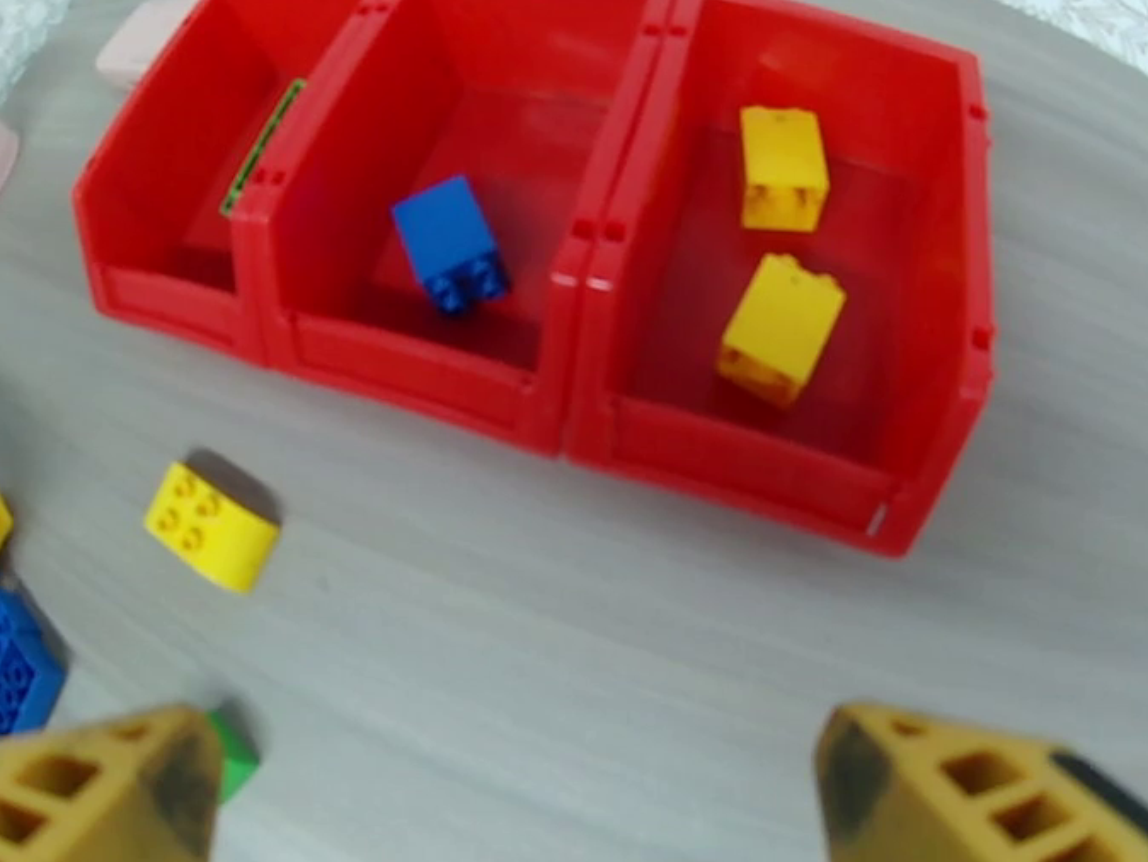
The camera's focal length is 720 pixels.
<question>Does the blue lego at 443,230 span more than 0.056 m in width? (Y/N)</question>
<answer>N</answer>
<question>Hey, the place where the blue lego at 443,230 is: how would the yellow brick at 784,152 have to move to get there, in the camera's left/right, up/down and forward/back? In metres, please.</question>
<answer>0.130 m left, 0.031 m down, 0.017 m forward</answer>
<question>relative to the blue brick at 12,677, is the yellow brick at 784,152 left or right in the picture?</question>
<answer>Right</answer>
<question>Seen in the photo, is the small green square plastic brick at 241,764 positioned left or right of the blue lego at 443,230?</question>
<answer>Left</answer>
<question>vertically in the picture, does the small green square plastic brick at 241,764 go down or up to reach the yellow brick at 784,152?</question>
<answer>Up</answer>
